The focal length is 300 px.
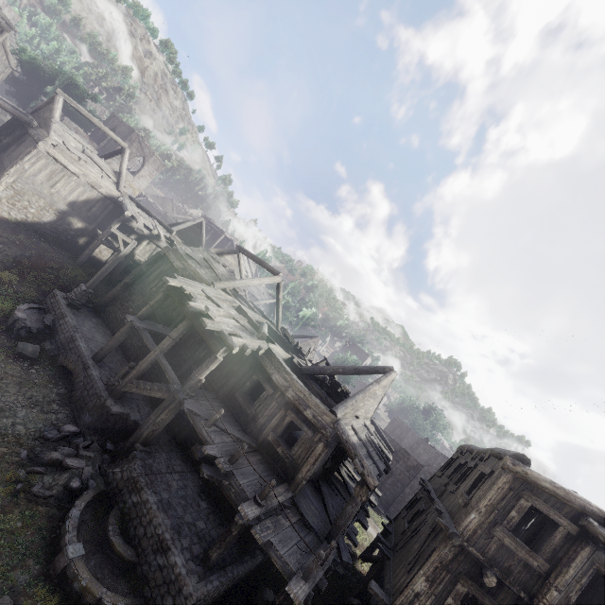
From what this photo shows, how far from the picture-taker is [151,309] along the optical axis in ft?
45.6

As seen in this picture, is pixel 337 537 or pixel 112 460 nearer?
pixel 337 537

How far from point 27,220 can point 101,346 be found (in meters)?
11.4

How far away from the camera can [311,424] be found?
38.7 ft

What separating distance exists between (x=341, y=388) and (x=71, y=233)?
70.3 feet

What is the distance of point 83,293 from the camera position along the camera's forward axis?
53.6 ft

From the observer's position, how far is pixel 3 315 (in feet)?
45.7

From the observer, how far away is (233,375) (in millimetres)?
13570

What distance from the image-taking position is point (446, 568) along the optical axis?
8.30 meters

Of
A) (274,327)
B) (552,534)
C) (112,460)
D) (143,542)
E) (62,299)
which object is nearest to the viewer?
(552,534)

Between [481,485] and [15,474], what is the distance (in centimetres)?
1408

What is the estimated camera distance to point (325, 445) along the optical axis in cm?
1121

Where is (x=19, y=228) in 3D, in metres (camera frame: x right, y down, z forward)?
(-17.74, -4.65, 18.95)

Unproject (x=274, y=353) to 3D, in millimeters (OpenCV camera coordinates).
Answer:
(-1248, 2264, 13539)

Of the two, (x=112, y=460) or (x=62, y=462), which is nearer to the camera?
(x=62, y=462)

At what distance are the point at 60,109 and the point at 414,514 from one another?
31925 mm

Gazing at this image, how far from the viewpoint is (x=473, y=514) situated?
337 inches

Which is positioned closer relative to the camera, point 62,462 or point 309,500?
point 62,462

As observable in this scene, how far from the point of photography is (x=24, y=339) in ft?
44.8

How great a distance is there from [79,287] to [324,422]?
1479cm

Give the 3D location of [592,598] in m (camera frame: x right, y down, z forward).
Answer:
(8.32, 8.51, 8.69)

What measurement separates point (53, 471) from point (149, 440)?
2.80m

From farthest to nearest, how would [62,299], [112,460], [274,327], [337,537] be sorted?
[274,327] → [62,299] → [112,460] → [337,537]
